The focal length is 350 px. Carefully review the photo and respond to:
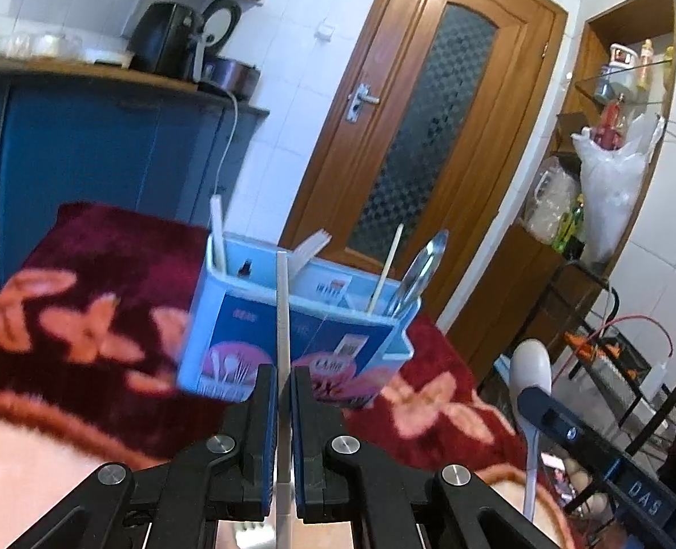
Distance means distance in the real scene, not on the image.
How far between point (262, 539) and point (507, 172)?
163.9cm

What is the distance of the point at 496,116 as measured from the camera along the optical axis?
4.460 ft

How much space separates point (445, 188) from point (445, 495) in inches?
62.02

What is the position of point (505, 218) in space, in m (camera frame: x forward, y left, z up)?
(1.484, -0.781, 0.258)

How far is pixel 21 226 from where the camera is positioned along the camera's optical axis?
18.10 inches

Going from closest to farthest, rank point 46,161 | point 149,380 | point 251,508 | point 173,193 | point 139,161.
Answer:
1. point 251,508
2. point 149,380
3. point 46,161
4. point 139,161
5. point 173,193

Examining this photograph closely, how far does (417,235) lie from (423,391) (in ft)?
4.110

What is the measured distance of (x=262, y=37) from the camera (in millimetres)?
1347

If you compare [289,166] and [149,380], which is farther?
[289,166]

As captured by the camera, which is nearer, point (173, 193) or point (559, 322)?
point (559, 322)

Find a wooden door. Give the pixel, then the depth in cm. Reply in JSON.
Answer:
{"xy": [421, 133], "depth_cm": 143.1}

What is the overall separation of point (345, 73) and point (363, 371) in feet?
4.754

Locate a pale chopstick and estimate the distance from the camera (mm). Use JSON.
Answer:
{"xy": [282, 315], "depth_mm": 145}

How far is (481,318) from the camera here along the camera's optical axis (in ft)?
4.410

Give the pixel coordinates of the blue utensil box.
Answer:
(289, 344)

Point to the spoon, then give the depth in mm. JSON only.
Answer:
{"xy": [532, 367], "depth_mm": 174}

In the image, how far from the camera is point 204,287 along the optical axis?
21.4 centimetres

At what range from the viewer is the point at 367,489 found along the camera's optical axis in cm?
6.4

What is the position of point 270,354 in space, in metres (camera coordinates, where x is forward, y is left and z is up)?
(0.236, 0.046, -0.056)

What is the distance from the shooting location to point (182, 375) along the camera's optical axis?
0.253 m

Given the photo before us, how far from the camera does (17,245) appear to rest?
1.522 ft
